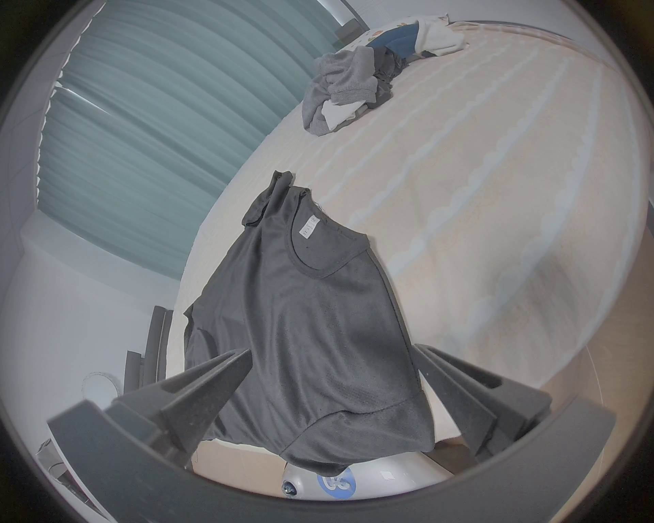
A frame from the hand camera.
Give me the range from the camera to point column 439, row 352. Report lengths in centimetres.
7.3
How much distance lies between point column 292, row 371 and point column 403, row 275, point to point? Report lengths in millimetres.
145
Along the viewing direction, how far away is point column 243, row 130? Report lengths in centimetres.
115.5
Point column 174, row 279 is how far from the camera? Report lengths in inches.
79.7
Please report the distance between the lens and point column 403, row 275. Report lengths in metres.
0.138
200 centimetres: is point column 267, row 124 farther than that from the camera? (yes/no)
no
